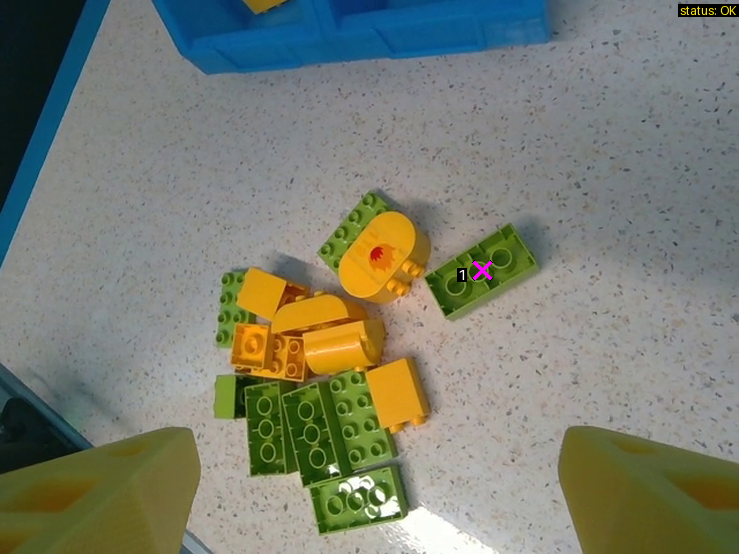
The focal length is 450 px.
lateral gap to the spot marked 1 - Right: 3 inches.
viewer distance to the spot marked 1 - 11 inches.
